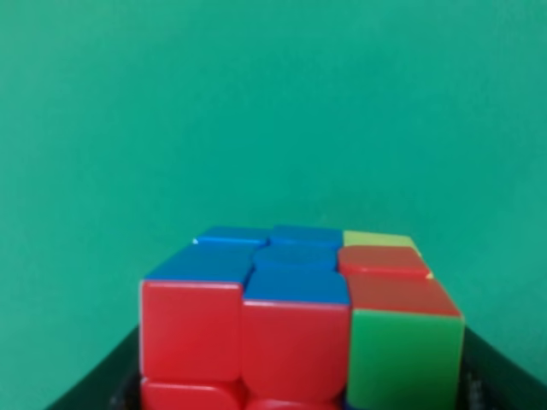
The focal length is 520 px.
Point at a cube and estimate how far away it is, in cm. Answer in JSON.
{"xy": [407, 324], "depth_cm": 8.7}
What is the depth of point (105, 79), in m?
0.16
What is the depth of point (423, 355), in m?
0.09
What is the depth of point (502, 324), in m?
0.16
